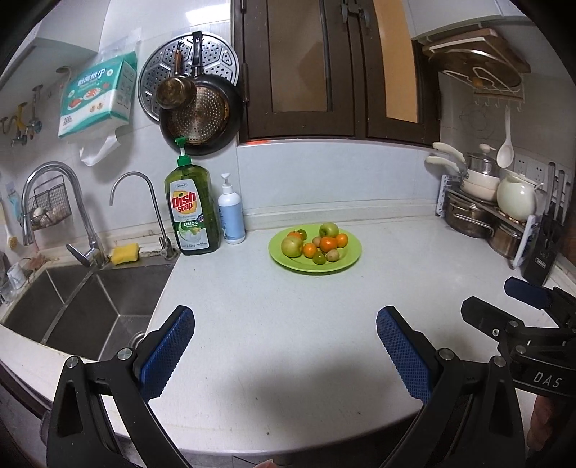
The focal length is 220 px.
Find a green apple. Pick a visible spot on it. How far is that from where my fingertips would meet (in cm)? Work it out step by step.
Where the fingertips would meet: at (284, 302), depth: about 13.1 cm
Green apple: at (291, 246), depth: about 48.6 cm
Forward = object depth - fingertip depth = 48.6 - 13.1 = 35.5 cm
Right of the fingertips: about 1.3 cm
Down from the fingertips: about -3.2 cm
Total distance = sqrt(forward^2 + right^2 + down^2) = sqrt(35.5^2 + 1.3^2 + (-3.2)^2) = 35.7 cm
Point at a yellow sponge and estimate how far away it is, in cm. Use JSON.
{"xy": [125, 254], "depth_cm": 54.3}
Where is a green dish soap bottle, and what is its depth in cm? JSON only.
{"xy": [187, 185], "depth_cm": 45.7}
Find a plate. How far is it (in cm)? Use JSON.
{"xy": [351, 252], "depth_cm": 49.6}
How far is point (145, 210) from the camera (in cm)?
58.9
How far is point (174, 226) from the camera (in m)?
0.504
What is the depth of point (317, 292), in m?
0.404
